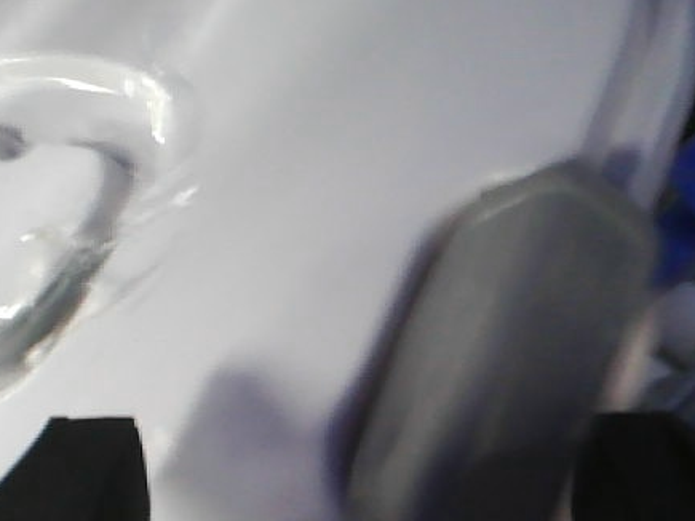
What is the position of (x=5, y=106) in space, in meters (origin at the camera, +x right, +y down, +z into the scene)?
(-0.076, -0.034, 0.177)

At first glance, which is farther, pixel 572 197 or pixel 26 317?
pixel 26 317

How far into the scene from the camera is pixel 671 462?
97 millimetres

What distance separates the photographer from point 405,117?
13.8 cm

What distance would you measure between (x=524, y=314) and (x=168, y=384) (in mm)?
60

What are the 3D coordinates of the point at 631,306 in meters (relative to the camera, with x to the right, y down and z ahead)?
(0.041, 0.007, 0.115)

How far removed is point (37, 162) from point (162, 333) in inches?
2.03

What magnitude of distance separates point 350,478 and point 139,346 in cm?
4.6

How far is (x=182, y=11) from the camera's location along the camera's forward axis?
168 millimetres

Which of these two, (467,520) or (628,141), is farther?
(628,141)

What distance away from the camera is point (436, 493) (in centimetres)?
10.9

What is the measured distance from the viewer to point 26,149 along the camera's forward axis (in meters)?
0.166

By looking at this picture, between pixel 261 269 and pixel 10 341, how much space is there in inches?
1.95

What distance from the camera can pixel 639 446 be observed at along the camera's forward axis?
10.0cm

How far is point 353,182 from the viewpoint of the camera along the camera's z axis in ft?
0.446

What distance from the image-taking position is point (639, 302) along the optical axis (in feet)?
0.378

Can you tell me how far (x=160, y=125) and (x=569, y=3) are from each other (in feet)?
0.263

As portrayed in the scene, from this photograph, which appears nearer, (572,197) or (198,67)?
(572,197)

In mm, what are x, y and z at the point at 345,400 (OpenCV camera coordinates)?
(0, 22, 122)

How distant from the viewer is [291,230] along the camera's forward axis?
0.446ft
